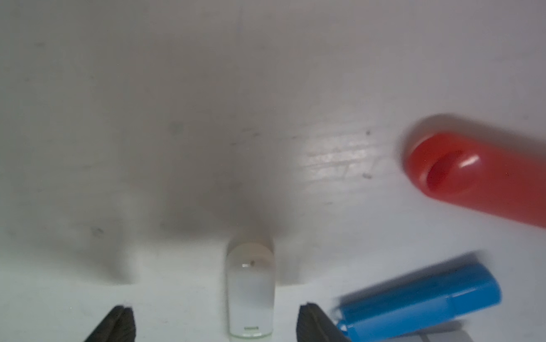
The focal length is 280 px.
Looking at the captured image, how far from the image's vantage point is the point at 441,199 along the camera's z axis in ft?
0.289

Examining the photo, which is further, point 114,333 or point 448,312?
point 448,312

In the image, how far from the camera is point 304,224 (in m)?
0.096

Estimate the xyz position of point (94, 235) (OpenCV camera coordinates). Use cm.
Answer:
(-6.1, 2.1, 8.6)

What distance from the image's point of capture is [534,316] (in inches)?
5.35

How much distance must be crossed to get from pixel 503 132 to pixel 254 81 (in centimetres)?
6.9

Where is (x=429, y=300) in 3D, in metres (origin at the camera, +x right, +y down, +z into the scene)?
(0.054, 0.043, 0.114)

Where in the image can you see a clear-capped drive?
[250,293]

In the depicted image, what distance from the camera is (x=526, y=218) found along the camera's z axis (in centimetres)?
9.5

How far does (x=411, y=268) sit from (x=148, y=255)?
9.5 centimetres

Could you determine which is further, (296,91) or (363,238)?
(363,238)

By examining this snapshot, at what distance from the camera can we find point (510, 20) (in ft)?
0.236

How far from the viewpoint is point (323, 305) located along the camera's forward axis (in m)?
0.119

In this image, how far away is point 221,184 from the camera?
0.274ft

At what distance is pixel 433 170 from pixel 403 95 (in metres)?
0.021

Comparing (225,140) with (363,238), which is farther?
(363,238)

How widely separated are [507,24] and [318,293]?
93 millimetres

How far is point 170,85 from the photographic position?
6.6 centimetres
